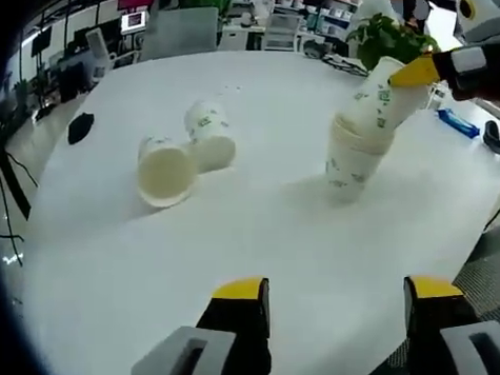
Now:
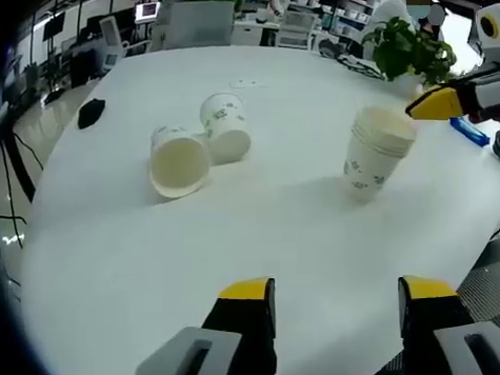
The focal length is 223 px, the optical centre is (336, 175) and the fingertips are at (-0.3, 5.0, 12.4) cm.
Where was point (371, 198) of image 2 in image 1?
[356, 197]
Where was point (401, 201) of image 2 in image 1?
[388, 198]
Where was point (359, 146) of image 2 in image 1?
[336, 145]
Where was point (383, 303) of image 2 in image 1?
[383, 304]
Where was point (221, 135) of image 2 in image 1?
[206, 142]
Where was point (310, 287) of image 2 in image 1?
[301, 288]
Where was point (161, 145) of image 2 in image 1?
[147, 156]
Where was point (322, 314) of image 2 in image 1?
[316, 316]
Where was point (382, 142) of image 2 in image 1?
[361, 140]
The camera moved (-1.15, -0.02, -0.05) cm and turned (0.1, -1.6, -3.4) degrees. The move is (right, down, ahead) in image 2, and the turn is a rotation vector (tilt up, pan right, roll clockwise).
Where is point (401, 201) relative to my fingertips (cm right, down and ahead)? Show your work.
Same point in image 1: (388, 198)
Lens distortion: small
Corrected for the turn = (388, 198) rotated by (-0.1, 1.6, 3.4) degrees = (393, 202)
Shift in x = 393 - 401 = -8 px, too small to triangulate
Depth by eye ≈ 32.3 cm
Right of the camera ≈ 9.7 cm
Down from the camera ≈ 3.9 cm
From the fingertips = (right, down, depth) - fingertips = (9.7, 3.9, 32.3) - (-0.3, 5.0, 12.4) = (10.0, -1.1, 19.9) cm
Between the fingers? no
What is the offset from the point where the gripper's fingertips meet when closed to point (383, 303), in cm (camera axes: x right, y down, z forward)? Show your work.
Same point in image 1: (383, 304)
Lens distortion: too large to triangulate
Depth by eye ≈ 19.3 cm
Right of the camera ≈ 4.7 cm
Down from the camera ≈ 12.8 cm
From the fingertips = (right, down, depth) - fingertips = (4.7, 12.8, 19.3) - (-0.3, 5.0, 12.4) = (5.0, 7.8, 6.9) cm
Between the fingers? no
